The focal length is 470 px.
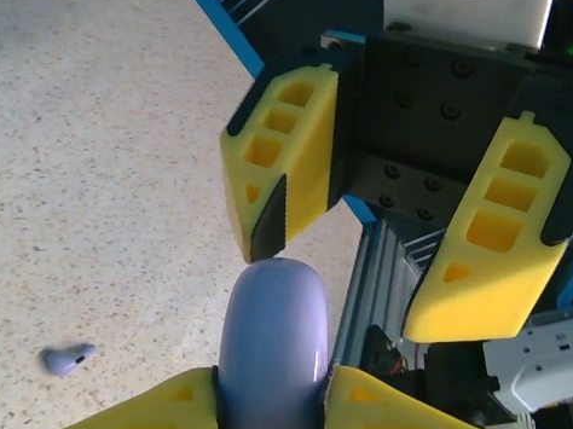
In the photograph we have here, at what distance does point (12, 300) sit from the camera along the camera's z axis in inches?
10.73

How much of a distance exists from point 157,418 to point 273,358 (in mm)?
20

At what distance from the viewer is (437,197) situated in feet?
0.600

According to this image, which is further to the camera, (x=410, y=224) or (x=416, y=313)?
(x=410, y=224)

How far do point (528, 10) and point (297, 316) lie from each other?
12.9cm

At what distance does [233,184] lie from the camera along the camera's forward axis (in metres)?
0.136

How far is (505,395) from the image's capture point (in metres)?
0.416

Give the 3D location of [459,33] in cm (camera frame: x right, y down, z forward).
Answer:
(6.0, -6.3, 16.6)

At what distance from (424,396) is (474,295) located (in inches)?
15.94

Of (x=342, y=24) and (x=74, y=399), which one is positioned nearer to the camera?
(x=74, y=399)

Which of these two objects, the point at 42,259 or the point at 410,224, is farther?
the point at 410,224

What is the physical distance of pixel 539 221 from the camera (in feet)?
0.376

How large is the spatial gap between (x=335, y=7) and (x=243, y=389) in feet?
1.997

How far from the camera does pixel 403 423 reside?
6.9 centimetres

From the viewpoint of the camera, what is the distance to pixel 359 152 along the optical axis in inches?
7.43

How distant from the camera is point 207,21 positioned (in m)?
0.576

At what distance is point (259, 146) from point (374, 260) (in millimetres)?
561

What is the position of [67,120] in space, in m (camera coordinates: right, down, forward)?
(-0.169, -0.073, 0.355)

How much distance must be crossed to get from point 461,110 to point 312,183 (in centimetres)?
5.5

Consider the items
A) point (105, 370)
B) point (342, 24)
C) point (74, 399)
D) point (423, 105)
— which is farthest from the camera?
point (342, 24)

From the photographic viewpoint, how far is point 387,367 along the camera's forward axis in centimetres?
56.5

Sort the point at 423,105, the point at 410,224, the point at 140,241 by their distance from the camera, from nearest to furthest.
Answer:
the point at 423,105, the point at 140,241, the point at 410,224

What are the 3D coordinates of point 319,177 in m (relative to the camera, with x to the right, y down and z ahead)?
(0.011, -0.013, 0.164)
